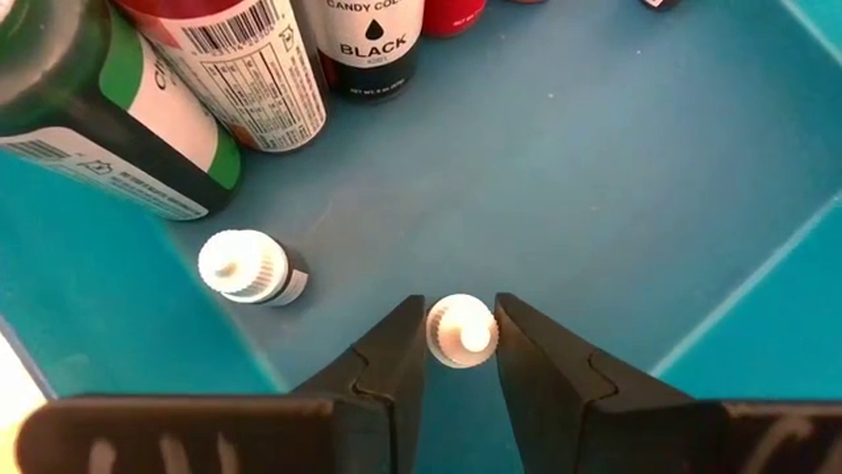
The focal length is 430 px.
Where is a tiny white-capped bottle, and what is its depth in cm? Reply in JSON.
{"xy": [462, 331], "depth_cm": 9.2}
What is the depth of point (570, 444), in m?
0.06
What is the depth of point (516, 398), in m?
0.09
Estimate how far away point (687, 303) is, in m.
0.14
